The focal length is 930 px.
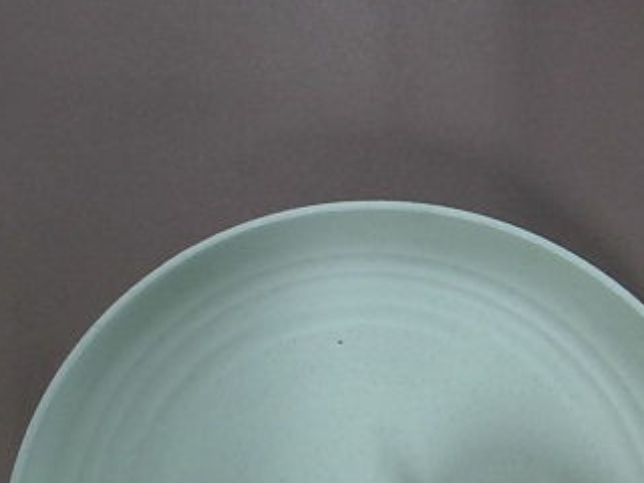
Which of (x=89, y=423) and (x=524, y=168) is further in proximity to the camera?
(x=524, y=168)

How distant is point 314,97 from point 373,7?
0.035 meters

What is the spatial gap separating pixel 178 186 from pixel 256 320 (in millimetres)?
52

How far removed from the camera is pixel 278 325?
0.981 ft

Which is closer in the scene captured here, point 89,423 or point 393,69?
point 89,423

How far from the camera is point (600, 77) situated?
1.023ft

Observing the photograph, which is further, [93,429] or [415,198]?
[415,198]

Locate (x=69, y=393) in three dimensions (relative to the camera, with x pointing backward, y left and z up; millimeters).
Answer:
(-282, 78, -47)

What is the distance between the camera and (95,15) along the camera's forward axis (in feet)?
1.001

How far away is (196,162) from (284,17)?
0.056 m

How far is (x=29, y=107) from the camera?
0.304 metres

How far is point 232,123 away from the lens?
30.7 cm

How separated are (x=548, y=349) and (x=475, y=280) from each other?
3.2 cm

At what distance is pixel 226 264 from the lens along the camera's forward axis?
28.9 cm

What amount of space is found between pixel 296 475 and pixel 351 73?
5.23 inches

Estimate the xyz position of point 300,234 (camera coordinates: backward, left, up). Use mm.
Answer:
(-289, 7, 2)

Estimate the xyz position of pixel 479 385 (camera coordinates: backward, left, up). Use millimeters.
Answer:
(-305, -50, -46)

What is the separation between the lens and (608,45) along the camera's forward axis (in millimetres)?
312

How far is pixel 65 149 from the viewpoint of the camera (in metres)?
0.305

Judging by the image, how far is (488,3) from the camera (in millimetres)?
310

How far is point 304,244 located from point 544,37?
0.105 m
